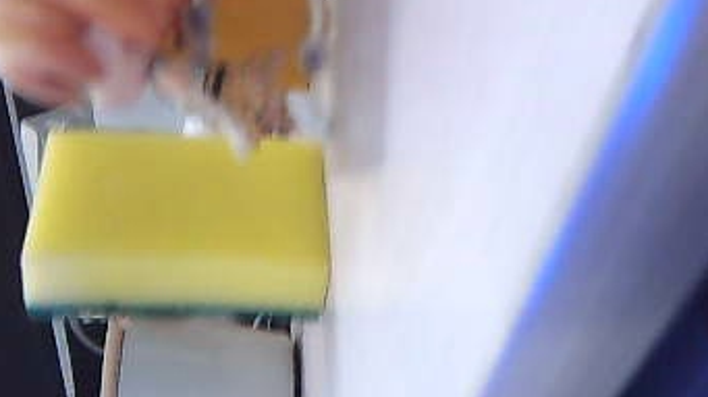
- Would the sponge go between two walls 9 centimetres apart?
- Yes.
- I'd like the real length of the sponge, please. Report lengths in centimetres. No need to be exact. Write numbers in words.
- Ten centimetres.
